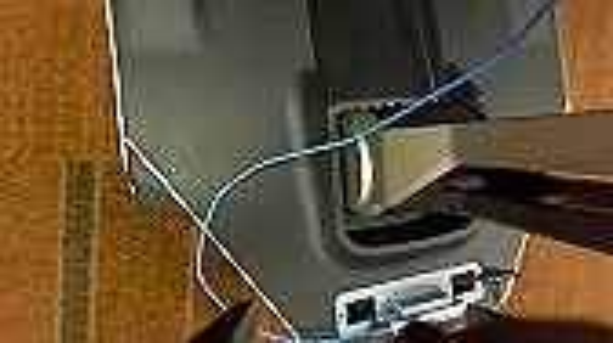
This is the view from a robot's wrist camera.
Prompt: Camera-to-surface at (560, 198) range, in cm? Format: JSON
Response: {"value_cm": 21.2}

Prompt: Need depth of the surface at (103, 166) from the camera. Report lengths in cm. Format: JSON
Response: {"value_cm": 62.8}

Prompt: From the viewpoint of this shot, is the surface at (468, 297) under 70 cm away? Format: JSON
Response: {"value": true}

